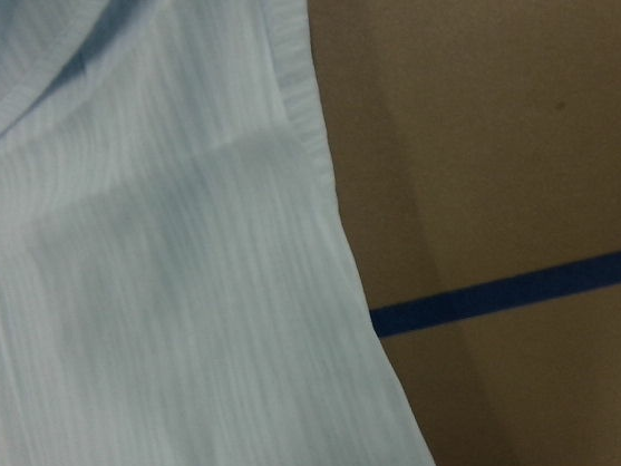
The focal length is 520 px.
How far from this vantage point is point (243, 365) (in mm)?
167

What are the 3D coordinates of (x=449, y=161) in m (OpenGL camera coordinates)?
(0.044, 0.023, -0.161)

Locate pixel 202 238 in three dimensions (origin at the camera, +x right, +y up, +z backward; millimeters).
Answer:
(-35, -2, -171)

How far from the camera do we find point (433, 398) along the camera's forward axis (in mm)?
168

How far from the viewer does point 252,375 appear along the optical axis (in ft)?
0.544

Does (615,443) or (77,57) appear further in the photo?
(77,57)

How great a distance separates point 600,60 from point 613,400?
0.104 meters

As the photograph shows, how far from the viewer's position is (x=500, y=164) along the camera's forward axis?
158 millimetres

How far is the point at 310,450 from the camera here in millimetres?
163

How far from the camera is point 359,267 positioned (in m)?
0.169

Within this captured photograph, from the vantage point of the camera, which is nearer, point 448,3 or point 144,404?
point 448,3

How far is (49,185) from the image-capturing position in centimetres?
18.5

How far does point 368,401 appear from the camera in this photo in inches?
6.40

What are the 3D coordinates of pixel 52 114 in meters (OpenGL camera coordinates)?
(-0.090, 0.042, -0.183)

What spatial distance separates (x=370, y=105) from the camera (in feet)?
0.539

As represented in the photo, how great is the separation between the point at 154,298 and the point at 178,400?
3.5 centimetres

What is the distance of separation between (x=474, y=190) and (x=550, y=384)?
6.6 centimetres

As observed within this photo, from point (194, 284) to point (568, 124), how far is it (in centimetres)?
12.9

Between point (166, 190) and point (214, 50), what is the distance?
0.157ft

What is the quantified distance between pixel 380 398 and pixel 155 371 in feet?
0.252

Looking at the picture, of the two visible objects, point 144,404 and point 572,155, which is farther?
point 144,404
